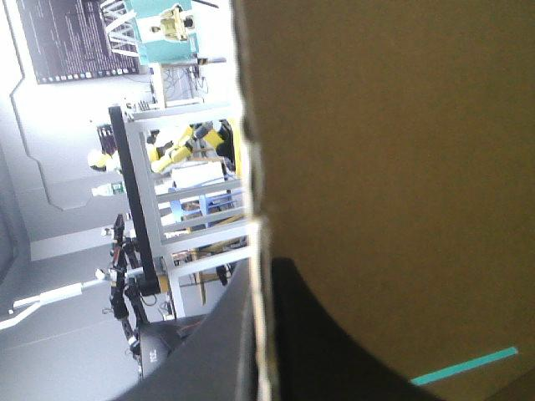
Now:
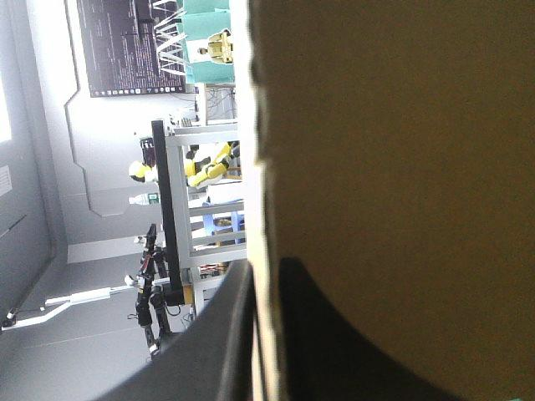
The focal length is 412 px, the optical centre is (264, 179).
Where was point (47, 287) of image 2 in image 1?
[13, 289]
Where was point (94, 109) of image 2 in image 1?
[42, 97]
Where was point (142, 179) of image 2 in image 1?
[103, 168]
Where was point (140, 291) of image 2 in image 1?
[114, 284]
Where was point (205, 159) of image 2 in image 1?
[167, 143]
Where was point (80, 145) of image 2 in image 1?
[32, 137]
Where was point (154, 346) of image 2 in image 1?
[133, 338]
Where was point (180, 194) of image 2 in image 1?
[146, 182]
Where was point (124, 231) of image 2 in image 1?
[89, 223]
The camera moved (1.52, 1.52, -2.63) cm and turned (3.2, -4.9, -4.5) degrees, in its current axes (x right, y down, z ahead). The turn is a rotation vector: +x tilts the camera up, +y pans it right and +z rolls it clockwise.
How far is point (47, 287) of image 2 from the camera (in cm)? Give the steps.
In image 1: (13, 289)
Lens distortion: small
Without the rotation = (13, 289) rotated by (-3.2, 4.9, 4.5) degrees = (47, 290)
Parallax in y = 290 - 287 = 3 px, too small to triangulate
Depth ~ 502.2 cm
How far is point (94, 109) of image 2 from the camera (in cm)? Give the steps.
In image 1: (42, 97)
Lens distortion: small
Without the rotation = (42, 97) rotated by (-3.2, 4.9, 4.5) degrees = (93, 109)
Parallax in x = 93 - 94 = -1 px, too small to triangulate
Depth ~ 530.0 cm
